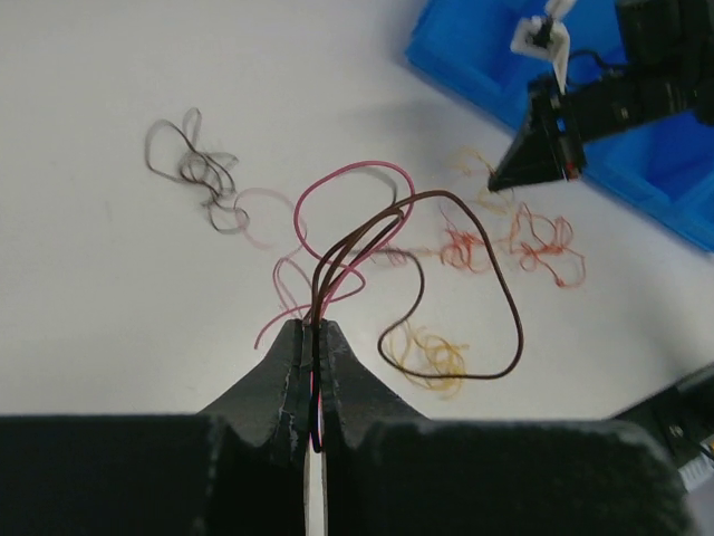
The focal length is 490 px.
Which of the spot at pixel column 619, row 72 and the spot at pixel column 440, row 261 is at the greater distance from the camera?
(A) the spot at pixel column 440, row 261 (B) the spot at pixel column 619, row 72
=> A
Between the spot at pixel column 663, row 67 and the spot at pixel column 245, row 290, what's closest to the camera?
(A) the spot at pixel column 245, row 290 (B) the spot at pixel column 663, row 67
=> B
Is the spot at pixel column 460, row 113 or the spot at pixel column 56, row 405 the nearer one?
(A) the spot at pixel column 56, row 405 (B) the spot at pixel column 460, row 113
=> A
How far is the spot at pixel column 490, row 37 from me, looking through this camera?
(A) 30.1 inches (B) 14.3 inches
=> A
